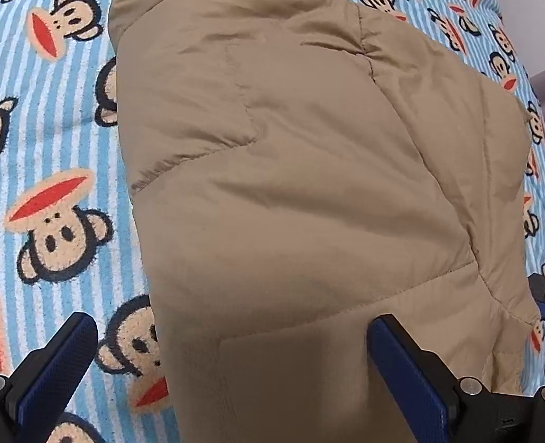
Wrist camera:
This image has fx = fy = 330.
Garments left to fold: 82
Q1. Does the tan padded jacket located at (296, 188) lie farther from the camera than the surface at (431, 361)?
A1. Yes

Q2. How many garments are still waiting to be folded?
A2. 82 garments

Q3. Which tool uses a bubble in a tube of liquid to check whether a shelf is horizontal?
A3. A spirit level

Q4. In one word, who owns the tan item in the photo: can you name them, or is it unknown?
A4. Unknown

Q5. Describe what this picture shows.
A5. A tan, padded fabric item with stitched seams lies on a blue striped cloth printed with cartoon monkey faces, with dark gripper fingers at the lower edge.

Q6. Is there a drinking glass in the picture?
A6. No, there isn't

